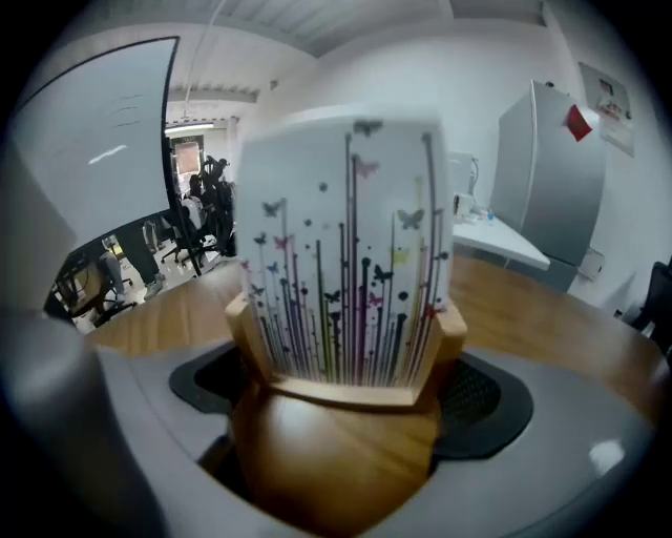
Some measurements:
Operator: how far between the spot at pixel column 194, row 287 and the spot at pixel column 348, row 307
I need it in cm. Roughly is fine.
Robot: 25 cm
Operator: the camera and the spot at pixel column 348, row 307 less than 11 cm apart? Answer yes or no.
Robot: Yes
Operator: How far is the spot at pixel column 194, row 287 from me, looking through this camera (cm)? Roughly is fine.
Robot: 19 cm
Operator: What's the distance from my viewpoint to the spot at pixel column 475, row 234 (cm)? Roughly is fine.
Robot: 31 cm
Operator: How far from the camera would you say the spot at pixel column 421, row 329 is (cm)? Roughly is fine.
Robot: 8 cm
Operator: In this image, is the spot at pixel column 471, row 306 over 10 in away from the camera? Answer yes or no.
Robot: No
